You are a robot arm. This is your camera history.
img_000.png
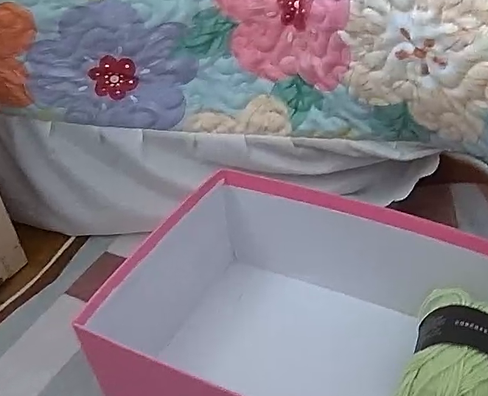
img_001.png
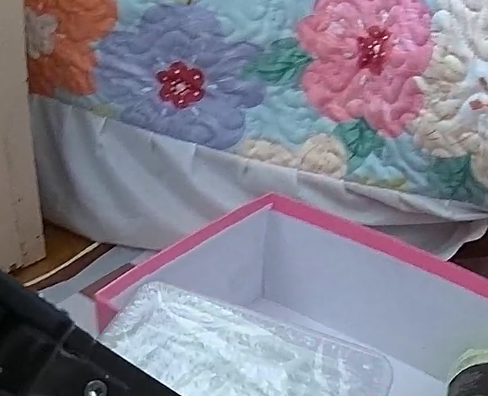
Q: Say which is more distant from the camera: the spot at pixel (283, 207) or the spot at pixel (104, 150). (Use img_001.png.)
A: the spot at pixel (104, 150)
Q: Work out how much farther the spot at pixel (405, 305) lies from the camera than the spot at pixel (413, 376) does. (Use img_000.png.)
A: 10.1 cm
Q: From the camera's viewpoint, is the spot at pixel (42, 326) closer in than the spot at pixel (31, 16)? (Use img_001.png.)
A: yes
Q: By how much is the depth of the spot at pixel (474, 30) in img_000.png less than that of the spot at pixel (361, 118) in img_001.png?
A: 16.5 cm
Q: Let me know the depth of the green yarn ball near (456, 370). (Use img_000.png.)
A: 33.5 cm
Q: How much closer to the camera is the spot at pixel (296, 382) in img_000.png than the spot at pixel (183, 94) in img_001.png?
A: 10.9 cm
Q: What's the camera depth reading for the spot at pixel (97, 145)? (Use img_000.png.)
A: 55.3 cm
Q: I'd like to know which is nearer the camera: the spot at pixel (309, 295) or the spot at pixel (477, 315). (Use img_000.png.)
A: the spot at pixel (477, 315)
